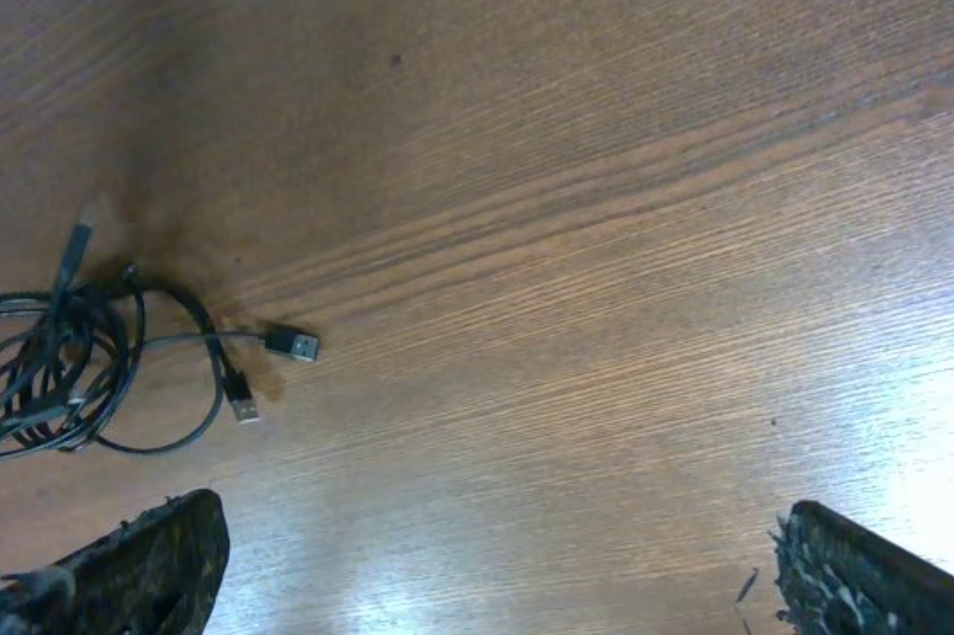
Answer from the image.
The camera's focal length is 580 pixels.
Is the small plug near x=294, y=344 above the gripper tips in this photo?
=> yes
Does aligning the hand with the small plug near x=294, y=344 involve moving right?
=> no
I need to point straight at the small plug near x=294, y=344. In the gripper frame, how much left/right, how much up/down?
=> 119 millimeters left, 76 millimeters down
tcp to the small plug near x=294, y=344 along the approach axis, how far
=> 209 millimeters
